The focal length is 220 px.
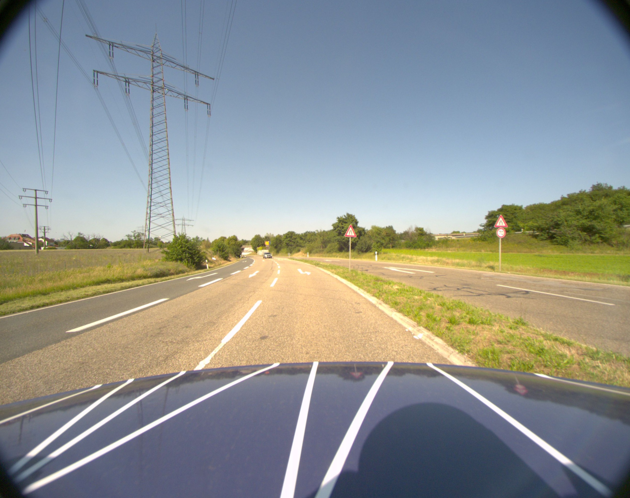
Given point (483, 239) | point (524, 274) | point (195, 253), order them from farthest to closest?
point (483, 239) → point (195, 253) → point (524, 274)

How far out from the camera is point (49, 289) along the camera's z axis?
30.6ft

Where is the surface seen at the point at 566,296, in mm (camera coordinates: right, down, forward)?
(7860, 1393, 6934)

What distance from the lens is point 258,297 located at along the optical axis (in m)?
8.28

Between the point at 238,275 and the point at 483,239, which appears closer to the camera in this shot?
the point at 238,275

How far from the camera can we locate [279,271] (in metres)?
18.3

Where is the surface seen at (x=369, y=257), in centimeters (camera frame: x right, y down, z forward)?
(845, 92, 3485)

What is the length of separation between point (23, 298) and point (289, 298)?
10254 mm

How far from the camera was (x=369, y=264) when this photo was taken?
74.8 feet

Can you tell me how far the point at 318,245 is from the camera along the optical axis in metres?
63.1

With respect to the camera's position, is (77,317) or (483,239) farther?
(483,239)

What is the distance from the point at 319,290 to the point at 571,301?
25.0 feet

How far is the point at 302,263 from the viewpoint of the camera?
92.8ft

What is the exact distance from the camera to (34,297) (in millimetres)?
8736

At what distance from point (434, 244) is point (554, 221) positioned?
23151mm

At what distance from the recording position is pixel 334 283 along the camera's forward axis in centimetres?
1105

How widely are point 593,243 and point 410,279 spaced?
47169 mm

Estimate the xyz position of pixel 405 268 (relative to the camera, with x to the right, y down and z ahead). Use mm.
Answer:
(7110, 1352, 17682)

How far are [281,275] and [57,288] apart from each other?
10.5 metres

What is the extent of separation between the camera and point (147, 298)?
8.78 meters

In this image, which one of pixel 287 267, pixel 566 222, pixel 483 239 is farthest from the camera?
pixel 483 239

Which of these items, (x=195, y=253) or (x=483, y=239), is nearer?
(x=195, y=253)

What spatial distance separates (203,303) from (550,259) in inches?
1271
